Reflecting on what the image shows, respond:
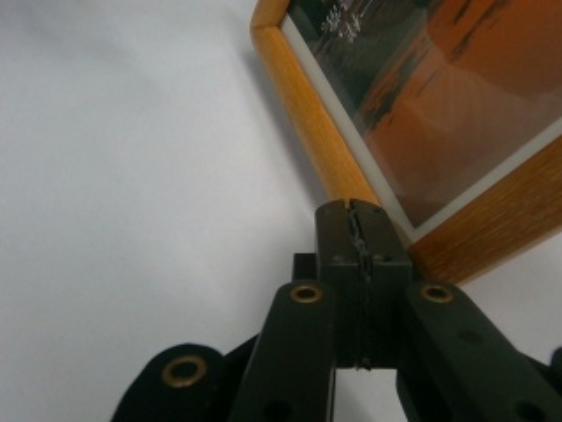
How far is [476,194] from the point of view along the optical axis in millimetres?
85

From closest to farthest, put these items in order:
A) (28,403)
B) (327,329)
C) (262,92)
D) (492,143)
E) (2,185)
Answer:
(327,329) → (492,143) → (28,403) → (2,185) → (262,92)

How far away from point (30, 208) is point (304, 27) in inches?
4.15

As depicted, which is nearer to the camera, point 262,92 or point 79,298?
point 79,298

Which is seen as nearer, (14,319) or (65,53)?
(14,319)

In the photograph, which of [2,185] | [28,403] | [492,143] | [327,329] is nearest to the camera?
[327,329]

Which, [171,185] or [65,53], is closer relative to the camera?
[171,185]

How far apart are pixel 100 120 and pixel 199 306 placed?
0.08 m

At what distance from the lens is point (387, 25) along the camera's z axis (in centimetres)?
10.1

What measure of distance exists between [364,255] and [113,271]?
0.259ft

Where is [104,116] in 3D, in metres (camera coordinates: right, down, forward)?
(-0.063, -0.034, 0.143)

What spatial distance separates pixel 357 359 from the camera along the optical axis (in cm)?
7.5

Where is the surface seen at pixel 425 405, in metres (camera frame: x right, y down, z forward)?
(0.024, 0.032, 0.061)

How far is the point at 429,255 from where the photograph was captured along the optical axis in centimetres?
8.5

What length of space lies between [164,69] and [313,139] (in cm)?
7.4

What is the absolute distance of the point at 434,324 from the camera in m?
0.06

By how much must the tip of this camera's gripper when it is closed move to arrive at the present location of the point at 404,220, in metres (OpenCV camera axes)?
(0.010, -0.004, -0.024)

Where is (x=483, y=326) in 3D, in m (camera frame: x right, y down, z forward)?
(0.033, 0.019, 0.059)

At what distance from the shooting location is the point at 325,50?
0.398 feet

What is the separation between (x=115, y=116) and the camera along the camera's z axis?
5.64 inches

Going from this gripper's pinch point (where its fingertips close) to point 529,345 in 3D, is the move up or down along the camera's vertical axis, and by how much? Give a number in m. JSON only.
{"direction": "down", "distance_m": 0.034}

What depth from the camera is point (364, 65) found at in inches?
4.30

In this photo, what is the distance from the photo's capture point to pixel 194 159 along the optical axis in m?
0.14

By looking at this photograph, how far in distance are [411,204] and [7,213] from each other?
4.75 inches

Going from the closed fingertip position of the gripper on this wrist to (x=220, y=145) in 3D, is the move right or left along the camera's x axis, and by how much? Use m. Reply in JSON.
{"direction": "left", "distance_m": 0.040}

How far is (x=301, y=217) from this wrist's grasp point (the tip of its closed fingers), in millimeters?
21

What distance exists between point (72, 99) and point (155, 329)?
92 mm
